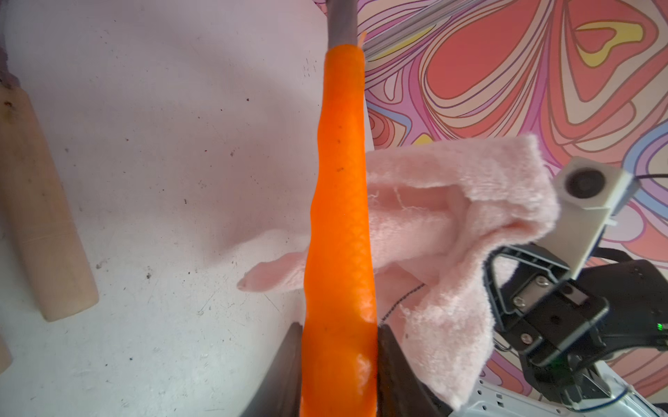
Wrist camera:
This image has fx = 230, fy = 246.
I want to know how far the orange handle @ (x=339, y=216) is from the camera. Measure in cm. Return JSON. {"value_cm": 8.3}
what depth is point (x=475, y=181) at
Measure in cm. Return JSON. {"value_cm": 12.2}
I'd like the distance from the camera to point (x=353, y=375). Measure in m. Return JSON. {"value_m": 0.067}
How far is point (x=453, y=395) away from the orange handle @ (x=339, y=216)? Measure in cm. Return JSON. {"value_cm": 14.0}
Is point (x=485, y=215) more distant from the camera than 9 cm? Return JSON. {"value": true}
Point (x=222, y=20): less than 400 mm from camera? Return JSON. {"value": true}
